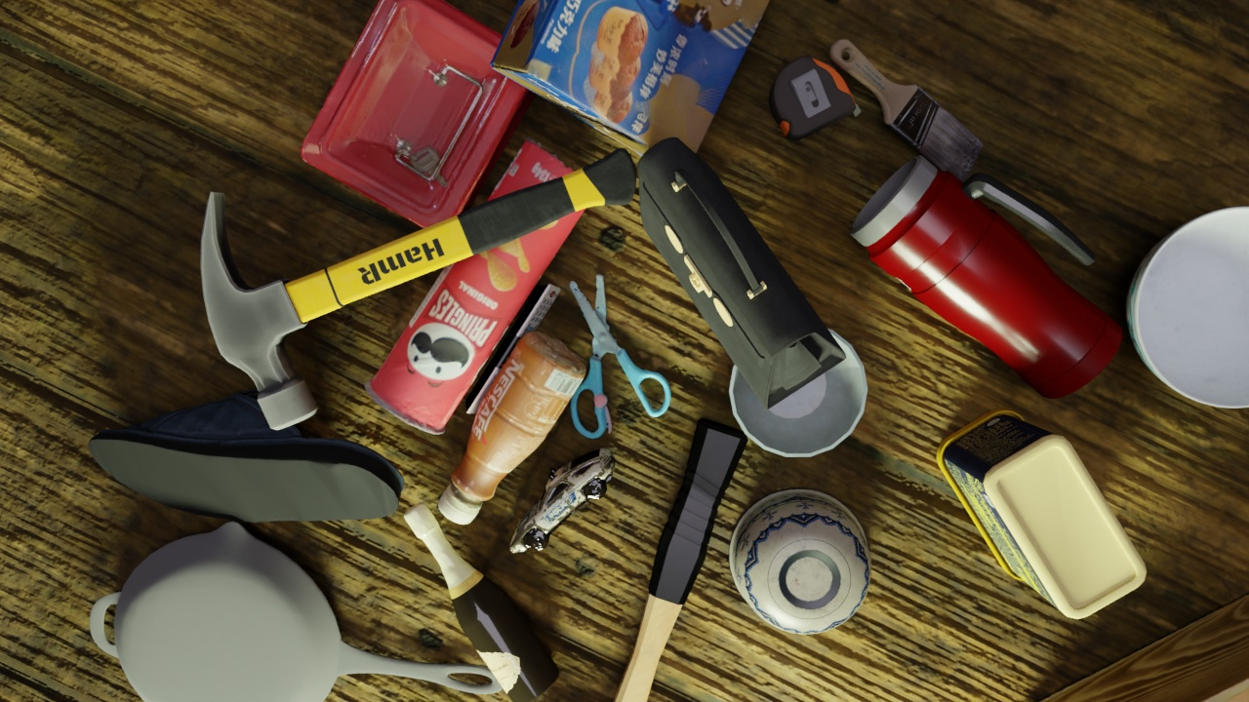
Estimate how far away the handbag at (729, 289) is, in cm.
60.6
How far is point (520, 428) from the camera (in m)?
0.691
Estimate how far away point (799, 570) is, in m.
0.686
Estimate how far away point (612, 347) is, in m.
0.725
